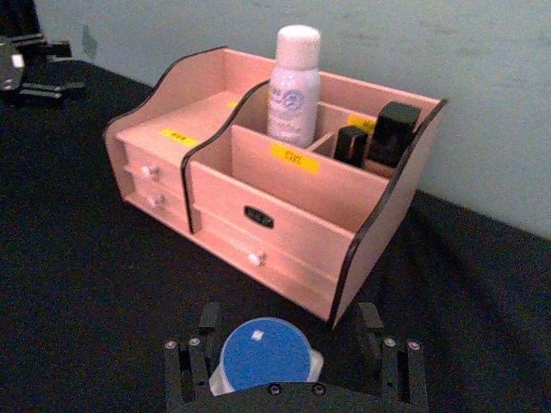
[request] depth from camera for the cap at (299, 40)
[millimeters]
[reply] approx. 262 millimeters
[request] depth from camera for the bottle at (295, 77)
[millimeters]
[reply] approx. 277 millimeters
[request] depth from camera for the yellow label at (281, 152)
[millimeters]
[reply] approx. 306 millimeters
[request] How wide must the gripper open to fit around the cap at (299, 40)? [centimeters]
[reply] approx. 3.3 centimeters
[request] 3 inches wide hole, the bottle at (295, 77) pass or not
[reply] yes
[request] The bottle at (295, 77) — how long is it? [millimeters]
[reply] approx. 95 millimeters
